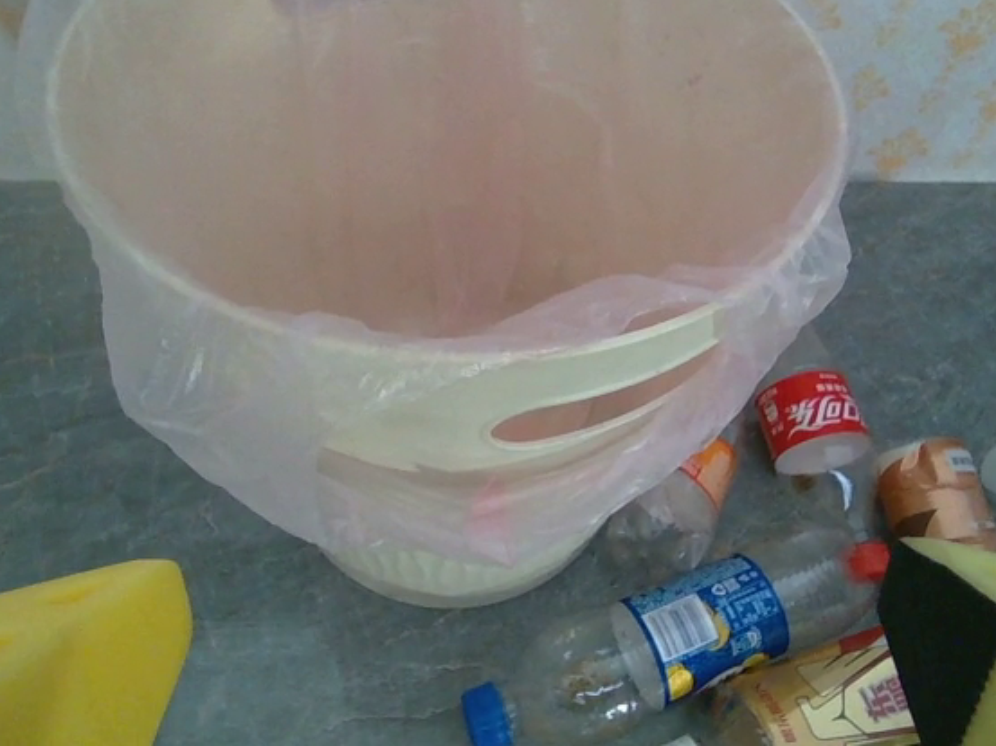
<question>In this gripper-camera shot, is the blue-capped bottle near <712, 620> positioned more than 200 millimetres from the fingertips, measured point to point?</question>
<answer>yes</answer>
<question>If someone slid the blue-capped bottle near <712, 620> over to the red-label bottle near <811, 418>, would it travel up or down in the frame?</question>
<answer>up</answer>
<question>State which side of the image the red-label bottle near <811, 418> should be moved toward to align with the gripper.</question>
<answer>left</answer>
